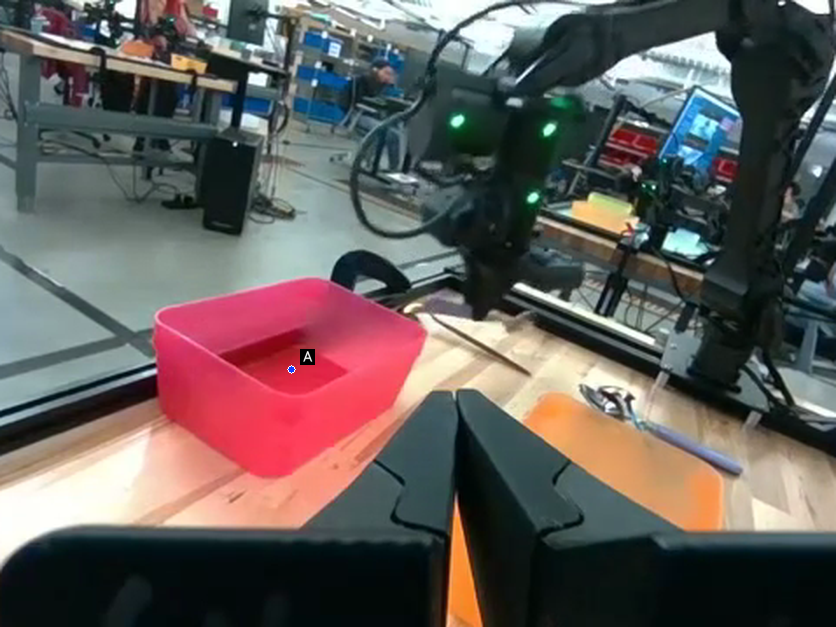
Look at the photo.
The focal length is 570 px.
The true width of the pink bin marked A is 18.2 cm.
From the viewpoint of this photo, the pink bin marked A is 47.5 cm away.
